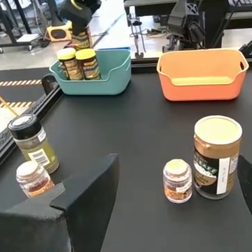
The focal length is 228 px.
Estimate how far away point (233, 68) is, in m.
0.602
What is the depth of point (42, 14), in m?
3.827
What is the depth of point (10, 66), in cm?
327.0
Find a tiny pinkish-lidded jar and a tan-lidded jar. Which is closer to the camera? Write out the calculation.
Tiny pinkish-lidded jar: pixel (177, 180), depth ≈ 30.8 cm
Tan-lidded jar: pixel (218, 155), depth ≈ 27.9 cm
Compare the depths: 27.9 < 30.8
Answer: tan-lidded jar
